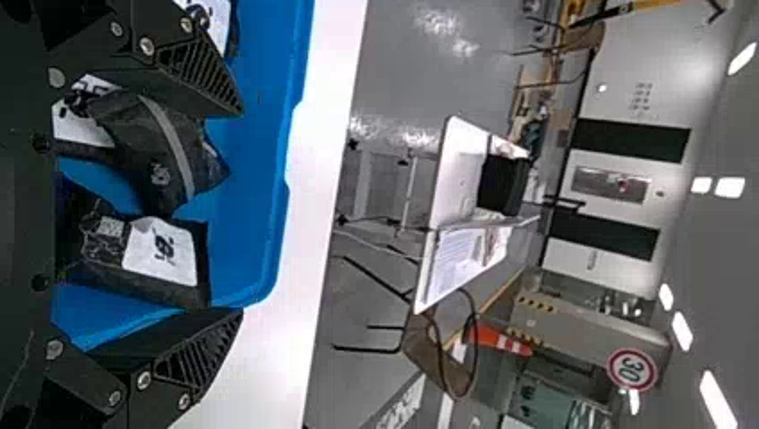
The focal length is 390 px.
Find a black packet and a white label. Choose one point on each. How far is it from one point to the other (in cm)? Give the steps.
Black packet: at (135, 256), depth ≈ 27.8 cm
White label: at (160, 254), depth ≈ 29.8 cm
Gap across the image ≈ 0.7 cm
Depth gap = 29.8 - 27.8 = 2.0 cm
Distance = √(gap across the image² + depth gap²) = √(0.7² + 2.0²) = 2.1 cm
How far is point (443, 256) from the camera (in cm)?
123.3
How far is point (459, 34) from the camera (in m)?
2.792
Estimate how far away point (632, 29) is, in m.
6.881
